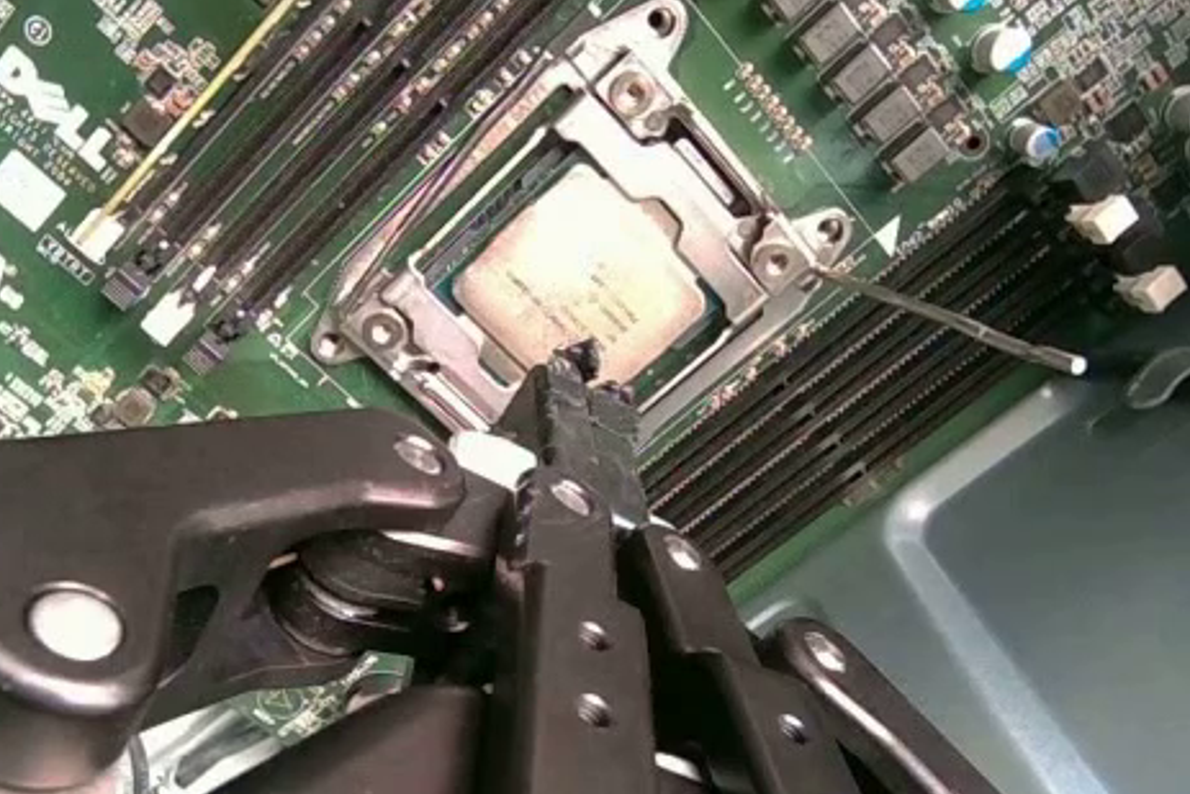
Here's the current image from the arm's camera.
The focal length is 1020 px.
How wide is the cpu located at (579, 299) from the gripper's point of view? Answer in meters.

Roughly 0.043 meters

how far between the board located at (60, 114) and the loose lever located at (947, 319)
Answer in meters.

Roughly 0.191 meters

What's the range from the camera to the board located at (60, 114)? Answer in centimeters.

Roughly 20.1 centimeters

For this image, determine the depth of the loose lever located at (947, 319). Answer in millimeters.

Roughly 223 millimeters

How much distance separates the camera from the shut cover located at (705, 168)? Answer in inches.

Roughly 8.0 inches

